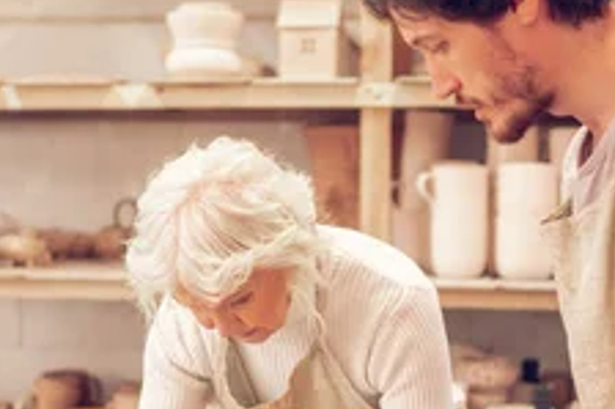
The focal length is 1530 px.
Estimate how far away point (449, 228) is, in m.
3.555
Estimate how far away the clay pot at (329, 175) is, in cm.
375.8
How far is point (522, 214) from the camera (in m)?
3.518
